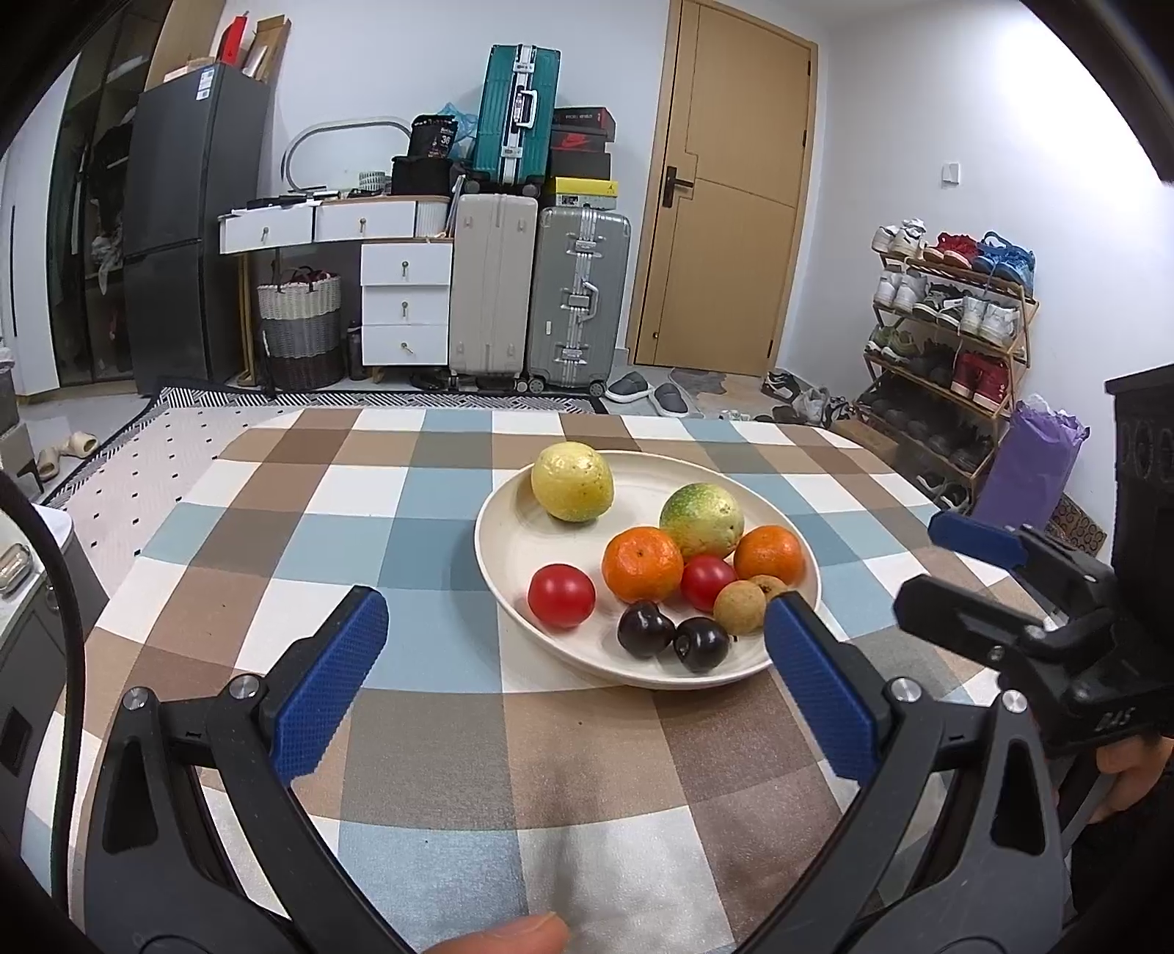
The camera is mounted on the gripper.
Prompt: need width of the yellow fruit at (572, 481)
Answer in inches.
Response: roughly 2.0 in

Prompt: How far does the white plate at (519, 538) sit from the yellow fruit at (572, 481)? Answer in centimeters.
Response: Best guess: 4.7 cm.

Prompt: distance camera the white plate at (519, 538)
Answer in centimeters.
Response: About 26.6 cm.

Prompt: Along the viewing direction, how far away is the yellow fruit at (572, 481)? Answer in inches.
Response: I'd estimate 10.4 in.

